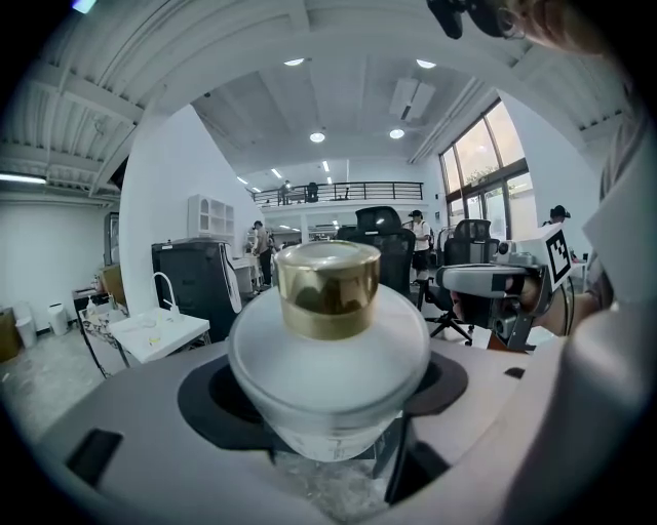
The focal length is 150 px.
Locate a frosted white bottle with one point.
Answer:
(329,358)

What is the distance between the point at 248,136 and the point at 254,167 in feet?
4.30

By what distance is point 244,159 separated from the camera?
18.121 feet

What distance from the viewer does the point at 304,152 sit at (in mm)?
5443

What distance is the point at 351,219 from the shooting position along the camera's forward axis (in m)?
6.19

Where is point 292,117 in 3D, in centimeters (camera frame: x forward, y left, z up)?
(429.8, 127.5, 506.6)

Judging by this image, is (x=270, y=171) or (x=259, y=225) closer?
(x=259, y=225)

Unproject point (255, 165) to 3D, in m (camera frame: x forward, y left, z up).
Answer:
(5.696, 3.117, 4.019)

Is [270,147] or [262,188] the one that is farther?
[262,188]

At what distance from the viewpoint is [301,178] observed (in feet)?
20.61

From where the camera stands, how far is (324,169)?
6.00 metres

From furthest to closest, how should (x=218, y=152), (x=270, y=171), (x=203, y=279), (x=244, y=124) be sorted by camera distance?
(x=270, y=171), (x=244, y=124), (x=218, y=152), (x=203, y=279)

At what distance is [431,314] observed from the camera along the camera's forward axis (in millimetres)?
1732

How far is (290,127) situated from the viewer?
15.448ft

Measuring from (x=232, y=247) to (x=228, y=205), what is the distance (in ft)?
2.95

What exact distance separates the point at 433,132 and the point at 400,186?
98.08 inches

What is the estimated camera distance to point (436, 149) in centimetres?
440.8

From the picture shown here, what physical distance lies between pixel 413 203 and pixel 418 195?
60.2cm

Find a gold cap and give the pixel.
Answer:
(329, 288)
